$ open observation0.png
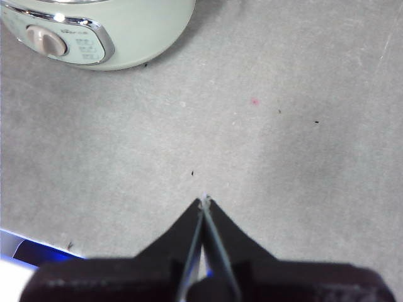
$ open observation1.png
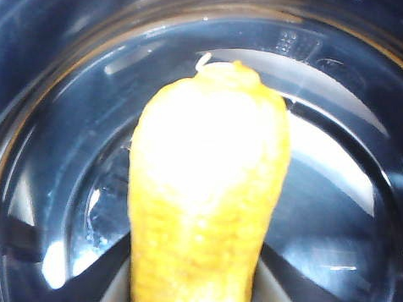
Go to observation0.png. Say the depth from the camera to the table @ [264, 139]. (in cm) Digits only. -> 38
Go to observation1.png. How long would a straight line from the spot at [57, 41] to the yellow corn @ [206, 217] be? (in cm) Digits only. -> 10
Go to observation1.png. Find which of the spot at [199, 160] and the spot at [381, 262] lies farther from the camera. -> spot at [381, 262]
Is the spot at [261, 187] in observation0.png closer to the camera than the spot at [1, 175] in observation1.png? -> No.
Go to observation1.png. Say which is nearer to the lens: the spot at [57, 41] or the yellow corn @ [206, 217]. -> yellow corn @ [206, 217]
